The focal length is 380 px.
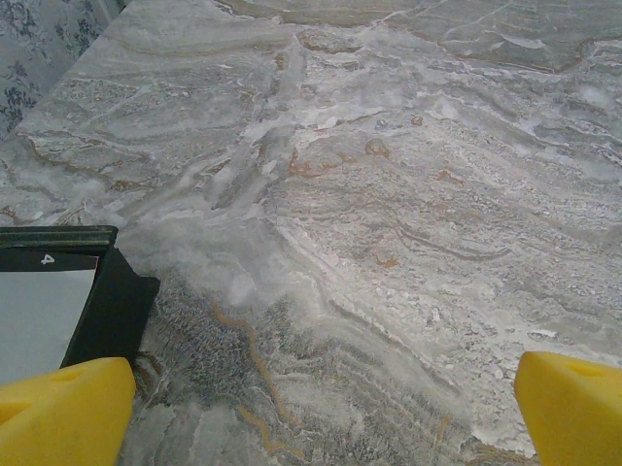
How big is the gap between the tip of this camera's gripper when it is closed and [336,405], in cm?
5.3

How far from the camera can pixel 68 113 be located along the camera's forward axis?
0.258 m

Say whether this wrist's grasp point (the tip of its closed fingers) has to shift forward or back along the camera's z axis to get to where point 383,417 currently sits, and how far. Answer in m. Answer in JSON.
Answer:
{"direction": "forward", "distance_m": 0.041}

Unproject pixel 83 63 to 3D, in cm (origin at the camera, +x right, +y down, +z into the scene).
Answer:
(-18.2, -13.3, 29.6)

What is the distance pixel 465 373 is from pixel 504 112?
0.163 m

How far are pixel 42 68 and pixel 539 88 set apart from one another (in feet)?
1.301

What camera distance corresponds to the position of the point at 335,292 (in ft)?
0.541

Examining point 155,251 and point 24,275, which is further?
point 155,251

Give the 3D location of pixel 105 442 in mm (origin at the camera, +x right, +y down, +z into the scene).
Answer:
(-47, 46, 84)

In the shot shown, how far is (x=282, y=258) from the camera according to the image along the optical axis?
17.7 centimetres

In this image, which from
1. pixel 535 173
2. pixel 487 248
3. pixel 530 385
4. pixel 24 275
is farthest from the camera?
pixel 535 173

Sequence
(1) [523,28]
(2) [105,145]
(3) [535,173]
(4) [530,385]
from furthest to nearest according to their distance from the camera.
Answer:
1. (1) [523,28]
2. (2) [105,145]
3. (3) [535,173]
4. (4) [530,385]

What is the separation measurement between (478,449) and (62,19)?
1.488 ft

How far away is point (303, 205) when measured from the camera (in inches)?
7.68

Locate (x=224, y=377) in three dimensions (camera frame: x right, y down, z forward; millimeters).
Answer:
(-35, 55, 146)

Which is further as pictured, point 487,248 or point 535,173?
point 535,173

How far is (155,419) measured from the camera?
0.139 metres

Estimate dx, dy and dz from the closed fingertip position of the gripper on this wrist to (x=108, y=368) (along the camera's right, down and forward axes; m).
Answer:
(-0.048, -0.004, -0.007)

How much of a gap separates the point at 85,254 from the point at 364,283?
11.0 centimetres

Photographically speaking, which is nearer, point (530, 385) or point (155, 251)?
point (530, 385)

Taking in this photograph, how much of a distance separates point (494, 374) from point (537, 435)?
0.057m

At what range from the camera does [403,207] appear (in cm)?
19.0

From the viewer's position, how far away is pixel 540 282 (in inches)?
6.35

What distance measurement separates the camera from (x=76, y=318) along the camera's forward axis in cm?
12.1

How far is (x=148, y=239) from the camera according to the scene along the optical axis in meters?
0.189

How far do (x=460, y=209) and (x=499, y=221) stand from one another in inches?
0.73

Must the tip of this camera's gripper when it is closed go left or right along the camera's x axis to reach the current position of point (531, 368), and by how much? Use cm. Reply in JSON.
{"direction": "right", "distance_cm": 4.9}
